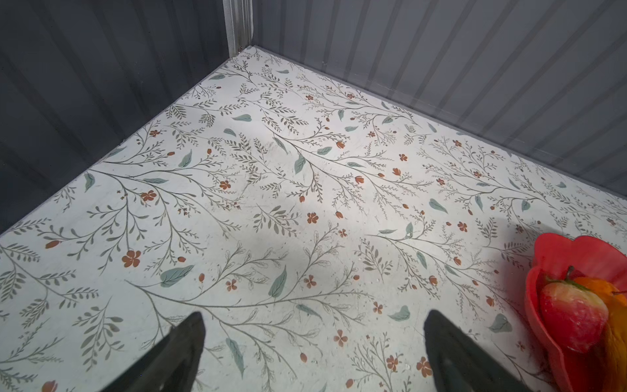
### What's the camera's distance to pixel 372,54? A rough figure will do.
about 48 centimetres

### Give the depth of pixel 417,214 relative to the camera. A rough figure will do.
about 34 centimetres

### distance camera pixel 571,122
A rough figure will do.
about 44 centimetres

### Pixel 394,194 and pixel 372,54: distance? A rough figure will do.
about 31 centimetres

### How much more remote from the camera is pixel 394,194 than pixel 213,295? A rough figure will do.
about 12 centimetres

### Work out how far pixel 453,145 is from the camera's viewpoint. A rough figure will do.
about 45 centimetres

